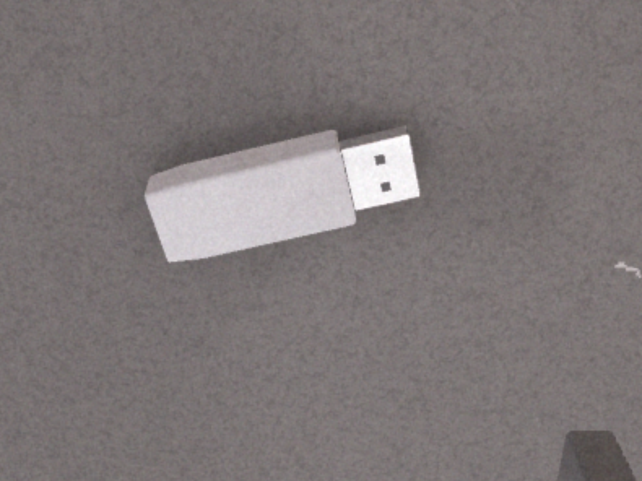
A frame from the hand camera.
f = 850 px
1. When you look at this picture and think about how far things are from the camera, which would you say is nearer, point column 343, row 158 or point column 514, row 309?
point column 343, row 158
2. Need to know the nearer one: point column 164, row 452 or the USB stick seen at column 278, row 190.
USB stick seen at column 278, row 190
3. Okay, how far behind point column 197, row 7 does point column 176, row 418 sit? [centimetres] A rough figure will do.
4
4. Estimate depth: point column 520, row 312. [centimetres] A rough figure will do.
17
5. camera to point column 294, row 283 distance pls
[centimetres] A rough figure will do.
17
